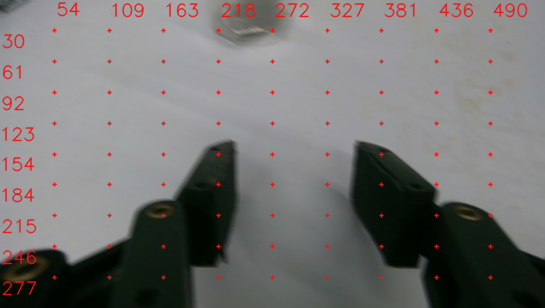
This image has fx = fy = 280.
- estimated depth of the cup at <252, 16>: 6.8 inches
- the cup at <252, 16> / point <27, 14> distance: 5.5 inches
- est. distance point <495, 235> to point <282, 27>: 5.9 inches
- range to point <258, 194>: 4.4 inches
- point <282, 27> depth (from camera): 6.6 inches
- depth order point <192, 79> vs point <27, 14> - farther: point <27, 14>
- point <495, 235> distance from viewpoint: 2.2 inches
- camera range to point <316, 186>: 4.5 inches
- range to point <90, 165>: 4.7 inches
